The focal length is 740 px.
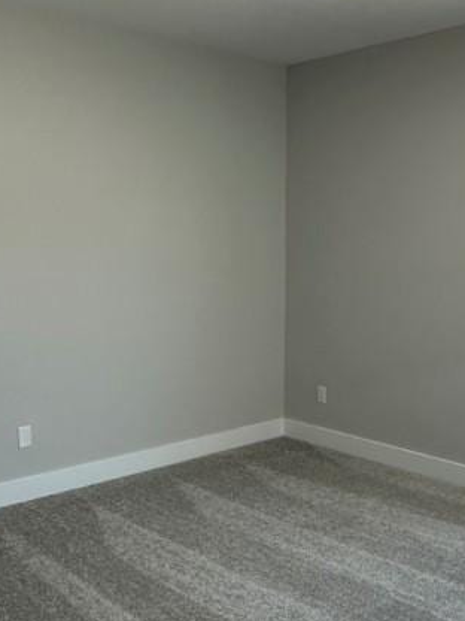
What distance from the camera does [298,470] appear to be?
4.47 metres

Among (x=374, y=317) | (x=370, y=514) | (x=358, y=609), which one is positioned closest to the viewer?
(x=358, y=609)

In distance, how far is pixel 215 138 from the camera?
470 cm

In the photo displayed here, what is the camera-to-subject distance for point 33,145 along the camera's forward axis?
13.0 ft

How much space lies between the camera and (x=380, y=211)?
4524 mm

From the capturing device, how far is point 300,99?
16.3ft

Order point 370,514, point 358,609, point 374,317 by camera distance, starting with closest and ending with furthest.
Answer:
1. point 358,609
2. point 370,514
3. point 374,317

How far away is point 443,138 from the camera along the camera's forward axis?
164 inches

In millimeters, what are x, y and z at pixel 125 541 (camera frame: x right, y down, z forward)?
(-497, 1085, 3470)

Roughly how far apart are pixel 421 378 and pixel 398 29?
199 cm

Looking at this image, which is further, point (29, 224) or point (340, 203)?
point (340, 203)

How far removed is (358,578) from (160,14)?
9.59ft

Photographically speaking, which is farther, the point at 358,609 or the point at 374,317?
the point at 374,317

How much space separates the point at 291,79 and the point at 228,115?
23.0 inches

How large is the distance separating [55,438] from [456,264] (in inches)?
96.6

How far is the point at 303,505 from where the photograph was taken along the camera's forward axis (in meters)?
3.90

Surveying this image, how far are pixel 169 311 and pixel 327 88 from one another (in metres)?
1.76

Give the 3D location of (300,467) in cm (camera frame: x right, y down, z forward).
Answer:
(42, 98, 452)

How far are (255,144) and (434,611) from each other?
126 inches

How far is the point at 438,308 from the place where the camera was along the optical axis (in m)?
4.24

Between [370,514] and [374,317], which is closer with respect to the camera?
[370,514]

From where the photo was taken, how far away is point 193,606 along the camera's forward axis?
2839 millimetres

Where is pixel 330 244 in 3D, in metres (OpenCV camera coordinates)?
(0.65, -0.43, 4.84)
